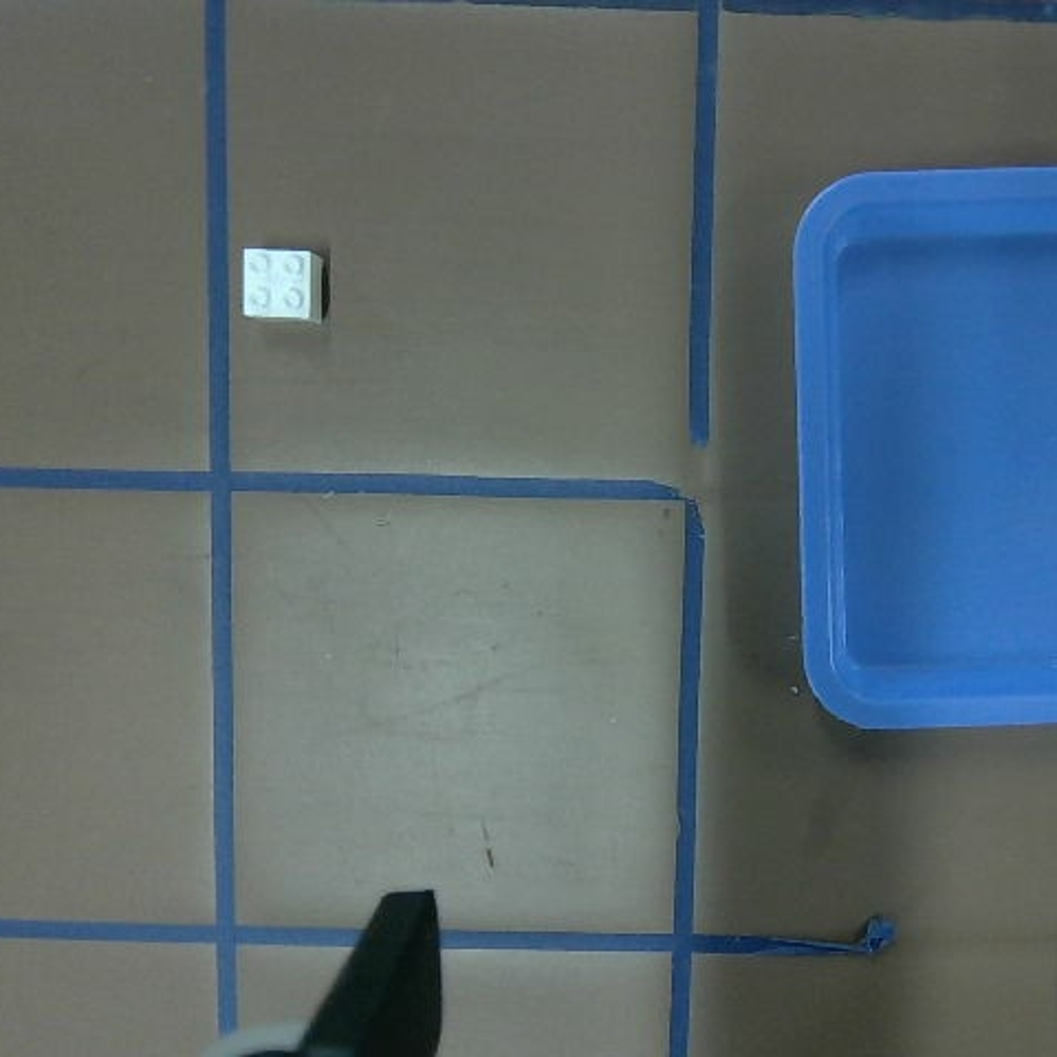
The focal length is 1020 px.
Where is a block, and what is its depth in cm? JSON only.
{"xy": [287, 285], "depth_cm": 49.6}
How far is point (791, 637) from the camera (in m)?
0.527
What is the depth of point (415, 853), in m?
0.536
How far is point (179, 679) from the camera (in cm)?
52.7
